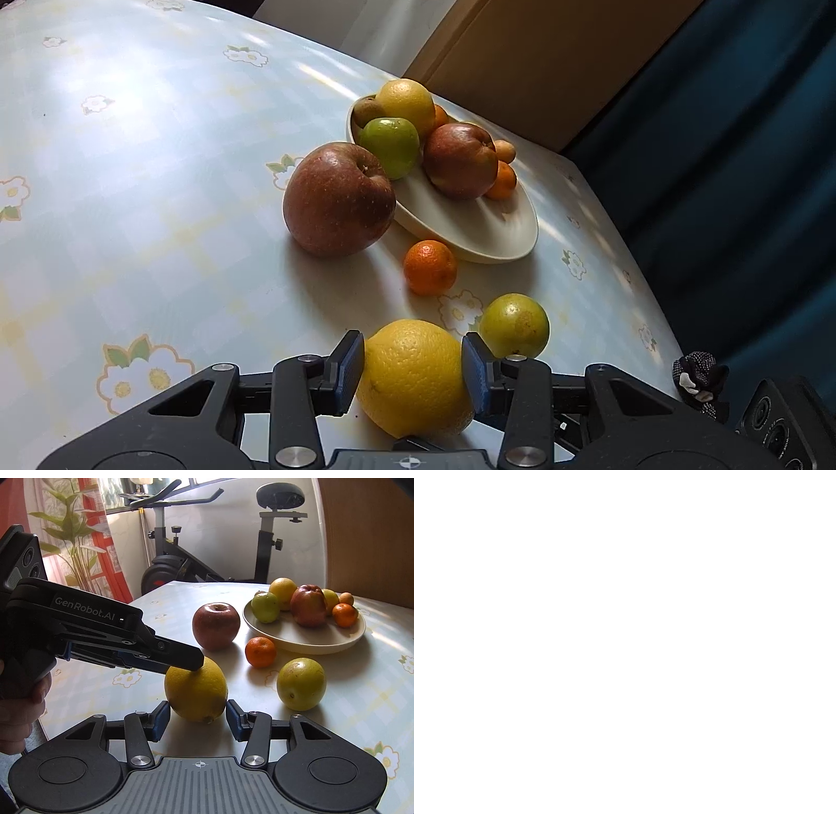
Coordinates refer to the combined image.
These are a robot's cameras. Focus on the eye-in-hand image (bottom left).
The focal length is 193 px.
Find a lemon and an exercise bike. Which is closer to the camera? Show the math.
Lemon: at (196, 692), depth ≈ 12.4 cm
Exercise bike: at (191, 560), depth ≈ 93.2 cm
Depths: 12.4 < 93.2
Answer: lemon
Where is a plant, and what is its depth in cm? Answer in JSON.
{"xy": [75, 542], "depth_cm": 59.2}
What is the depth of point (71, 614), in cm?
7.9
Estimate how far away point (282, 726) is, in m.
0.085
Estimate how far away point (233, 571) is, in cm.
113.3
